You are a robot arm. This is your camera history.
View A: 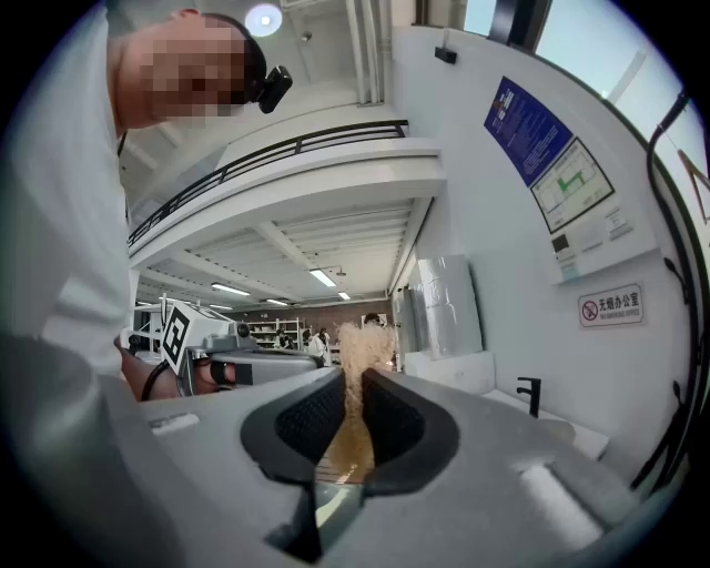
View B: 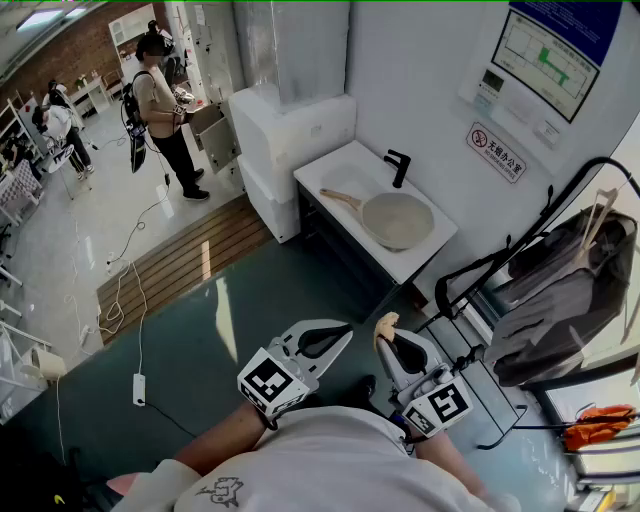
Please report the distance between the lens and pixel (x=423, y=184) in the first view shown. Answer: About 51.0 inches.
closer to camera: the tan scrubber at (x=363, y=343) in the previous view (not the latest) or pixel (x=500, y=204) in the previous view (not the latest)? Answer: The tan scrubber at (x=363, y=343) in the previous view (not the latest).
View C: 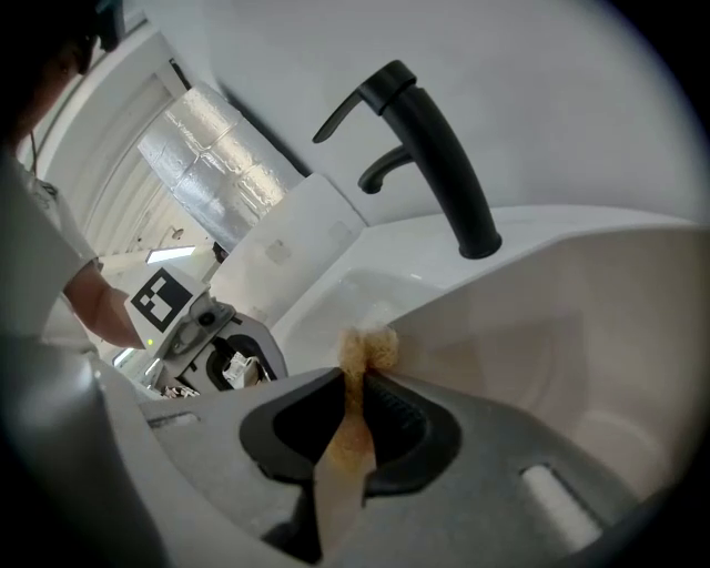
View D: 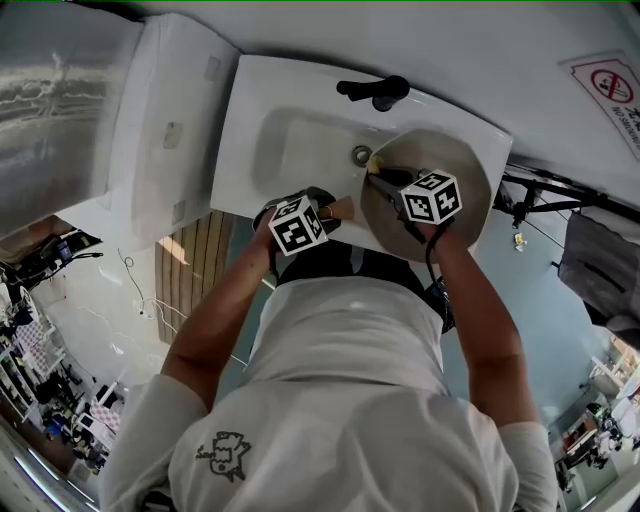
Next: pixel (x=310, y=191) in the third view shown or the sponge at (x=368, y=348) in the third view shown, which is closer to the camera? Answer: The sponge at (x=368, y=348) in the third view shown.
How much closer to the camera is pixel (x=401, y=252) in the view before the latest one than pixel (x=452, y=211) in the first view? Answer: 39.1 inches.
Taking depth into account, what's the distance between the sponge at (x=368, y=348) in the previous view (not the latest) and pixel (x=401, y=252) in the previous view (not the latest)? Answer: About 7.5 inches.
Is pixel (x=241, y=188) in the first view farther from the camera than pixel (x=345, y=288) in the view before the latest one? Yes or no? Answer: Yes.
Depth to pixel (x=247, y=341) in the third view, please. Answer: About 6.6 inches.
